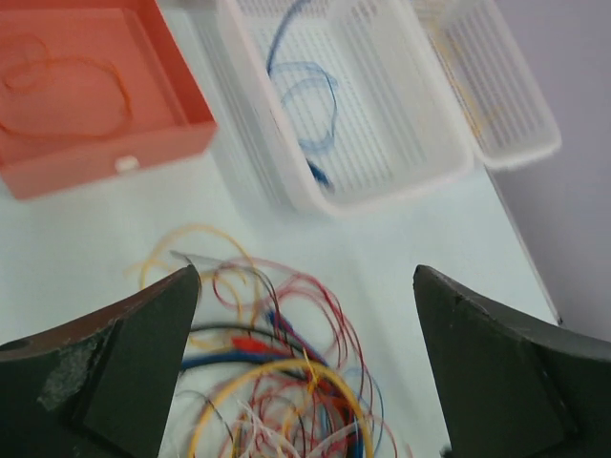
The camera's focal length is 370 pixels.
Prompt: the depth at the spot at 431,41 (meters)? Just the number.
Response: 0.70

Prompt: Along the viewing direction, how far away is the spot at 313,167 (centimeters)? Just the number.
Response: 46

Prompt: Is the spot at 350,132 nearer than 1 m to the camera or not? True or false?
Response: True.

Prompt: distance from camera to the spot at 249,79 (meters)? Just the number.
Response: 0.41

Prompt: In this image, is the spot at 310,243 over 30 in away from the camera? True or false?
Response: False.

